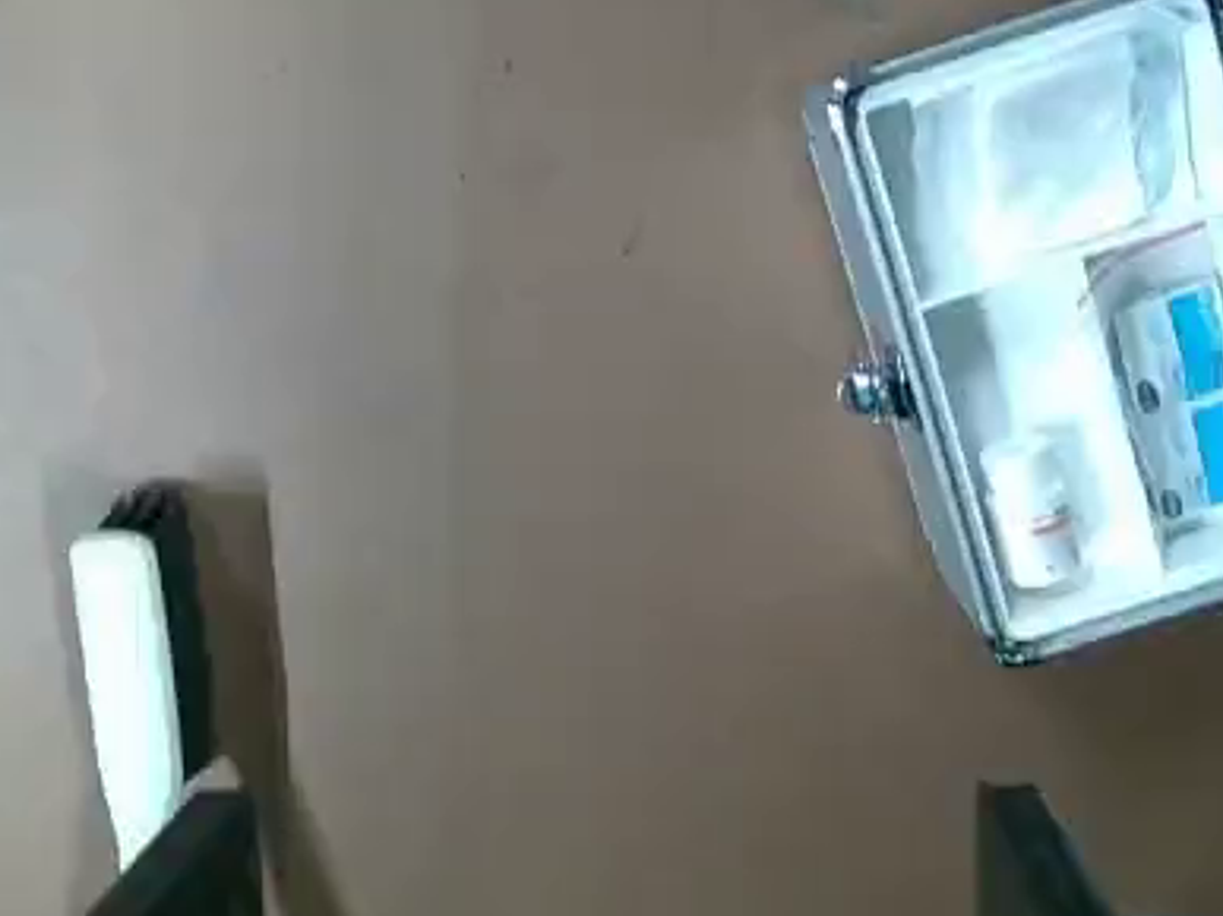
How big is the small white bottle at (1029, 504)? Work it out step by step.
Physical size: about 6.2 cm
Opposite edges: (1014, 441), (1049, 585)
Size in pixels = sqrt((1049 - 1014)^2 + (585 - 441)^2) = 148 px
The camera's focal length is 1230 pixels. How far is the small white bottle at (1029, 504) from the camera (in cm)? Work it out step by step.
Depth = focal length * physical size / size in pixels = 1230 * 6.2 / 148 = 51.5 cm
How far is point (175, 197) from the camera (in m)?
0.576
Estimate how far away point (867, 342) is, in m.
0.596
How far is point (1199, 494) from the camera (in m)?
0.524
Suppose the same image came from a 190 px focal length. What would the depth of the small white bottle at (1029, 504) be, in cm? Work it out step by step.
Depth = focal length * physical size / size in pixels = 190 * 6.2 / 148 = 8.0 cm
